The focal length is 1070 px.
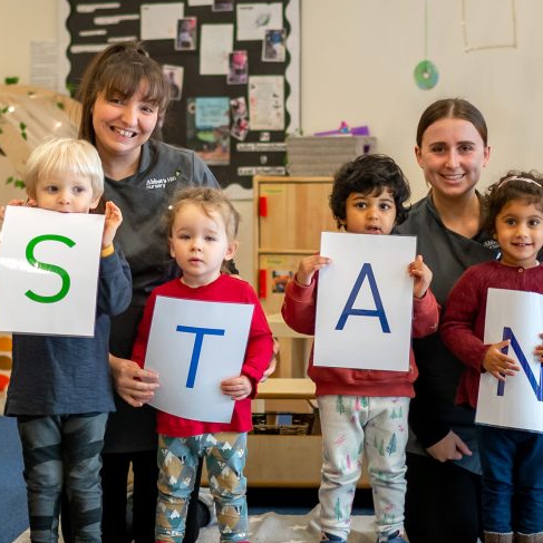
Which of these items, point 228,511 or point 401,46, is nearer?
point 228,511

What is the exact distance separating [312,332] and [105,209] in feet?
1.80

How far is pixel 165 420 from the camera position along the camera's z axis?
7.73 ft

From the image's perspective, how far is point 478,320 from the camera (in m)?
2.41

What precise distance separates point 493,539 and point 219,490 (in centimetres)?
62

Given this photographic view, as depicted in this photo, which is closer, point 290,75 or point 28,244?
point 28,244

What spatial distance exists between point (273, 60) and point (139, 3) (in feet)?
2.54

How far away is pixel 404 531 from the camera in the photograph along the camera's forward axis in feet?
9.11

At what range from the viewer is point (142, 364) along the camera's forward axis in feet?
7.87

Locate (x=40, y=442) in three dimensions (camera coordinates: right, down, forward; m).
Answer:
(-0.49, 0.36, 2.28)

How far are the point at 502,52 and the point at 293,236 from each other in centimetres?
134

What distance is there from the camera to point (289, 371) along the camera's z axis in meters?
4.56

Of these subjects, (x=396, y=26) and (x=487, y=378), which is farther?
(x=396, y=26)

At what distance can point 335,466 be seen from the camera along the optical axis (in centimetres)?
240

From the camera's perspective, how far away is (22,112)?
5.35 metres

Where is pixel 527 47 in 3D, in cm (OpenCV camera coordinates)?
(122, -107, 505)

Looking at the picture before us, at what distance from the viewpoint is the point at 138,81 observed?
2454mm

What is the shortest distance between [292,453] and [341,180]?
1.08 m

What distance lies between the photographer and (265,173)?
5400 mm

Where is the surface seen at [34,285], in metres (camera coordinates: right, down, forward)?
(-0.49, 0.03, 2.24)

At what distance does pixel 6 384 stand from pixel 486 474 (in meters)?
3.47
